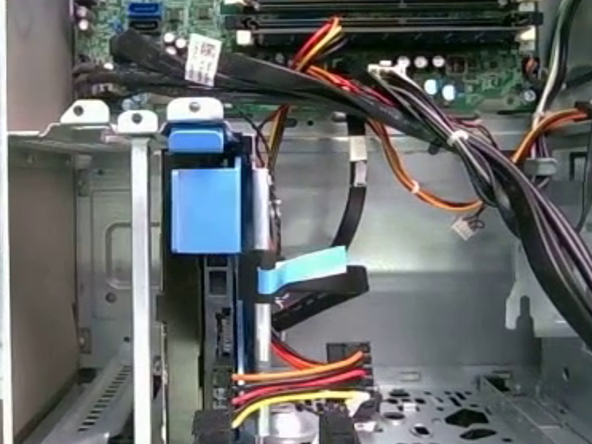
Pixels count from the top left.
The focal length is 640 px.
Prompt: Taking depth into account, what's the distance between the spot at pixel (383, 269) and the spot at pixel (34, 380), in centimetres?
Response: 19.0 centimetres

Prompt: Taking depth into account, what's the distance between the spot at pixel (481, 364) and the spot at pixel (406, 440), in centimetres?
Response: 9.2 centimetres

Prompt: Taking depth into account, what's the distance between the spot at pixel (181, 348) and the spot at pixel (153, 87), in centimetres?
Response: 12.6 centimetres

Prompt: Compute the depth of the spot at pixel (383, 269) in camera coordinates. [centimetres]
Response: 35.7 centimetres

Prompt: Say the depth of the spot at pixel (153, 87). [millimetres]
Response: 274 millimetres

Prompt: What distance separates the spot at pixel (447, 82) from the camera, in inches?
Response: 13.2 inches

